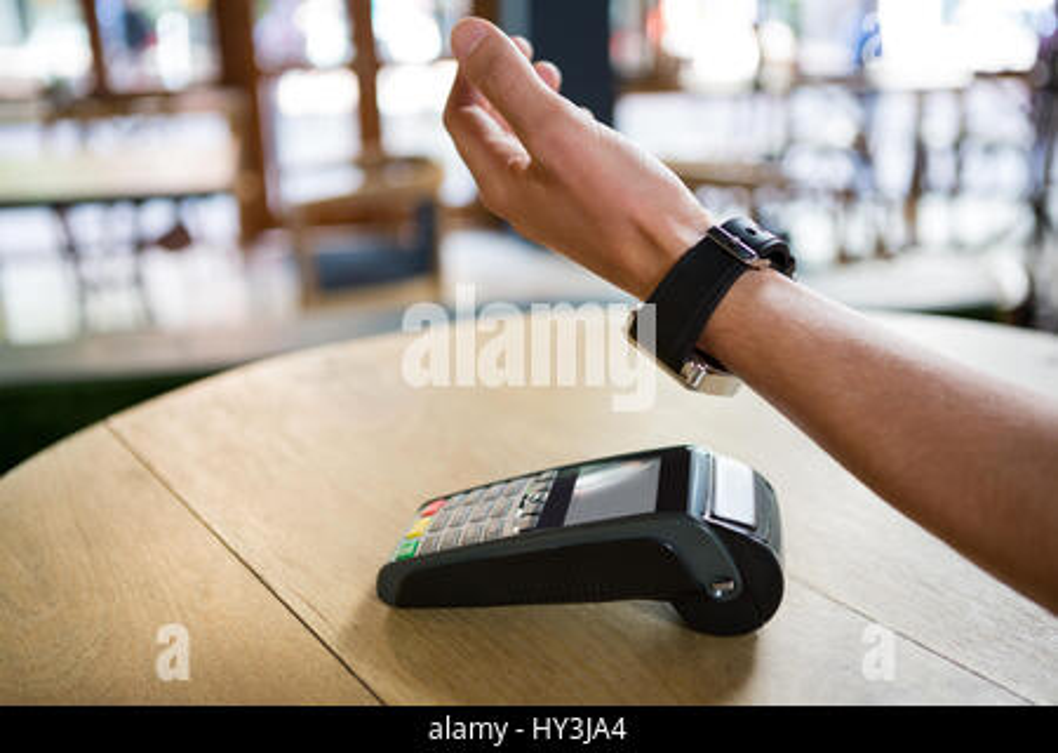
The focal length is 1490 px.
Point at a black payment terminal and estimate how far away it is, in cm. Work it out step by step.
Position in the image: (605, 542)
Edge pixels: (384, 565), (779, 532)
Apparent size = √((779 − 384)² + (565 − 532)²) = 396 px
True size ≈ 16.0 cm
Depth = focal length × true size ÷ apparent size = 1490 × 16.0 ÷ 396 = 60.2 cm
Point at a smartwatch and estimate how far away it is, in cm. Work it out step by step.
Position in the image: (704, 297)
Edge pixels: (661, 365), (753, 222)
Apparent size = √((753 − 661)² + (365 − 222)²) = 170 px
True size ≈ 6.7 cm
Depth = focal length × true size ÷ apparent size = 1490 × 6.7 ÷ 170 = 58.7 cm
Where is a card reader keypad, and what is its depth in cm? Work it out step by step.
Position in the image: (478, 516)
Edge pixels: (393, 556), (553, 483)
Apparent size = √((553 − 393)² + (556 − 483)²) = 176 px
True size ≈ 7.6 cm
Depth = focal length × true size ÷ apparent size = 1490 × 7.6 ÷ 176 = 64.3 cm
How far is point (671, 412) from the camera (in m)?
0.839
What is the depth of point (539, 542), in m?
0.599
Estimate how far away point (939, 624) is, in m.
0.610
